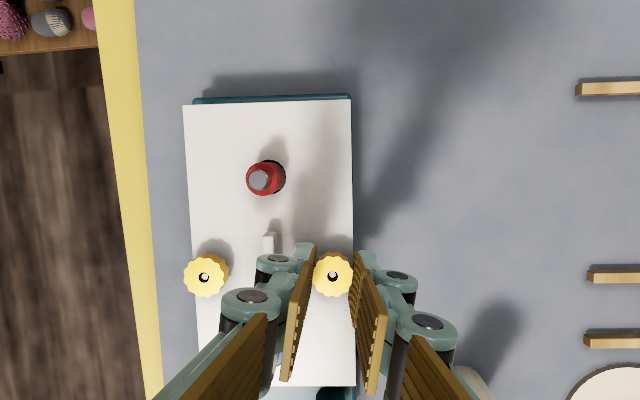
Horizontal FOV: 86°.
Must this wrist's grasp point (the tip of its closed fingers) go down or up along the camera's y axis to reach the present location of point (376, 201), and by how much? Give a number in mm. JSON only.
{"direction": "up", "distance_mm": 47}

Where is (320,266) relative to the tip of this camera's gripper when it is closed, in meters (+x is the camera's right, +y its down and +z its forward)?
(-0.007, -0.008, 0.015)

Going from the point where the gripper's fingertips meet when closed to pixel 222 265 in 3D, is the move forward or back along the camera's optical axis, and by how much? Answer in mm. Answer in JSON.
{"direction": "forward", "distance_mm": 23}

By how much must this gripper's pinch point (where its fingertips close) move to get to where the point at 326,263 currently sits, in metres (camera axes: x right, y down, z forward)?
(-0.003, -0.009, 0.014)

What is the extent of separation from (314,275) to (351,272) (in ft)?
0.07

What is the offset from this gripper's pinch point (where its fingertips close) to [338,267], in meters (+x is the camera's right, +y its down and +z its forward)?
(0.004, -0.007, 0.014)

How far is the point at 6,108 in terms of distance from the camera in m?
1.08

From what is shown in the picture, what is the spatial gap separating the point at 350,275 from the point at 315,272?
0.070 ft

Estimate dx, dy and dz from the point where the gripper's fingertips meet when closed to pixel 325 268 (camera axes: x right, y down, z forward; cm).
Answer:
(-0.4, -0.6, 1.5)

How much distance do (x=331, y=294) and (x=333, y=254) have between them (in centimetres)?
2.4

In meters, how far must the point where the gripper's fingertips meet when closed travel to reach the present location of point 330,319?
0.05

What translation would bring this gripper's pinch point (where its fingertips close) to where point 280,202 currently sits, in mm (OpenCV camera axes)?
(-33, -46, 27)

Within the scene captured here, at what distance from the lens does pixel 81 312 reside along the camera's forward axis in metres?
1.14

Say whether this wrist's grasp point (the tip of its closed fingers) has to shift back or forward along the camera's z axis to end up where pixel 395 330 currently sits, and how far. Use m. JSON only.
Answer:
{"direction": "back", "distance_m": 0.071}

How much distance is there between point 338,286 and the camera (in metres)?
0.21

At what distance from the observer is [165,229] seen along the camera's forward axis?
26.5 cm

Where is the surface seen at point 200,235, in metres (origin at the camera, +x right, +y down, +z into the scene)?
(-0.078, 0.023, 0.225)

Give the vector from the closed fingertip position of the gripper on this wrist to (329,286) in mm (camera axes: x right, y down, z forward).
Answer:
(-1, 5, 16)

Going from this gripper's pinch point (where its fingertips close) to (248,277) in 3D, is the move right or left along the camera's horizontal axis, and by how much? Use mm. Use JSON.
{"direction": "left", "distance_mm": 54}

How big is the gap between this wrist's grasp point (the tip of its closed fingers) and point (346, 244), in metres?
0.04
